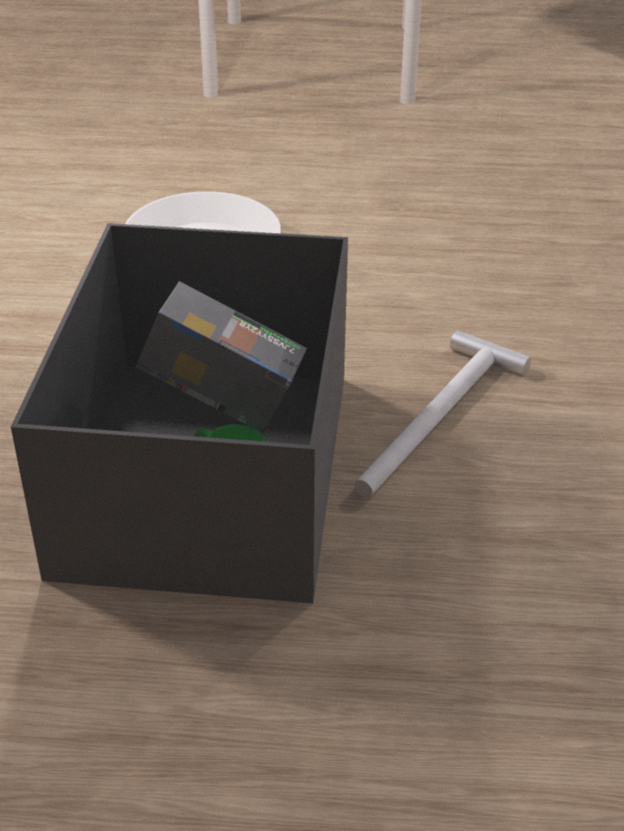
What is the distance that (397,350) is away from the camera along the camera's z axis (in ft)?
5.369

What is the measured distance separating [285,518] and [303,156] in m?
1.055

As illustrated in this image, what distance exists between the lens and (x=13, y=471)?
1436mm

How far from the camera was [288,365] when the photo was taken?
4.354ft

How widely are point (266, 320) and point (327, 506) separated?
279 millimetres

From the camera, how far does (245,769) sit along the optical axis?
1112mm

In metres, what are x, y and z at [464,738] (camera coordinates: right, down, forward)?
(0.147, 0.312, 1.140)

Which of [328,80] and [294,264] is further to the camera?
[328,80]

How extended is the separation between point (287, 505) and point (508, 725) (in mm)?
305

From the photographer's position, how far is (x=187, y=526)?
1219 mm

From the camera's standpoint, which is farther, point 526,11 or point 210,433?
point 526,11

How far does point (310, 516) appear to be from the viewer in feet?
3.910

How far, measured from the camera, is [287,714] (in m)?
1.161

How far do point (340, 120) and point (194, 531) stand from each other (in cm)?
120.0

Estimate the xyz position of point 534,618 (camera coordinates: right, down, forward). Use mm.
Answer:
(237, 217, 1259)

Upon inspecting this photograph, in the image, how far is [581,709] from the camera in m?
1.168

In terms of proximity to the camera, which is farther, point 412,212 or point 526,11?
point 526,11
